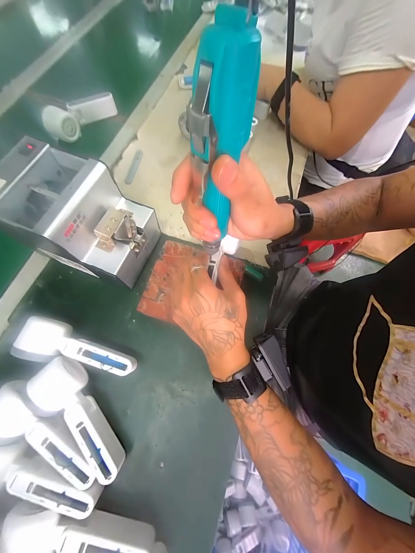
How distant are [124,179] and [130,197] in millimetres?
57

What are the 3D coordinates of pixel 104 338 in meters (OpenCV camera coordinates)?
(-0.168, 0.101, 0.323)

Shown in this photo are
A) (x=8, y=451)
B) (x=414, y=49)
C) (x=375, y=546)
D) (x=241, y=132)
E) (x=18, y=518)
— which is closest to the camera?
(x=241, y=132)

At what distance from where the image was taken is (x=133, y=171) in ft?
1.448

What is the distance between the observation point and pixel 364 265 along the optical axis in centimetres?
114.1

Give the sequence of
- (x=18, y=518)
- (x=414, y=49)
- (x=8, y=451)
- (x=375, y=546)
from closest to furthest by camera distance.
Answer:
1. (x=375, y=546)
2. (x=18, y=518)
3. (x=8, y=451)
4. (x=414, y=49)

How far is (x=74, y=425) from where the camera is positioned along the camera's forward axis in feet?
0.824

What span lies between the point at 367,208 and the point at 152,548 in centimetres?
52.3

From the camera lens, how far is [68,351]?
278 mm

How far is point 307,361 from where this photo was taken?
0.349 metres

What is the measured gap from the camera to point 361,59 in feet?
1.117

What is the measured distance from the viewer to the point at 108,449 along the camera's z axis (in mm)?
251

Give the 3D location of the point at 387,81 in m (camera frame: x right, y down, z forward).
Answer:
(0.307, -0.332, 0.339)

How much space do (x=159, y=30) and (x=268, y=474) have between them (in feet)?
4.297

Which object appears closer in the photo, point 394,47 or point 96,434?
point 96,434

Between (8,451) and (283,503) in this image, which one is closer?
(283,503)

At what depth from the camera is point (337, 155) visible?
44.7cm

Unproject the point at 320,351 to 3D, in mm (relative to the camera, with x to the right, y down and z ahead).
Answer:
(190, 127, 336)

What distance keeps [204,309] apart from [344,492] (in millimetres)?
248

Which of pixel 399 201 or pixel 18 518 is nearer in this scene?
pixel 18 518

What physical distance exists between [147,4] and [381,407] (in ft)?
3.894

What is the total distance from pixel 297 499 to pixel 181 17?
1.267 meters

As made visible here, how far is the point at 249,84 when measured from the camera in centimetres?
12.0
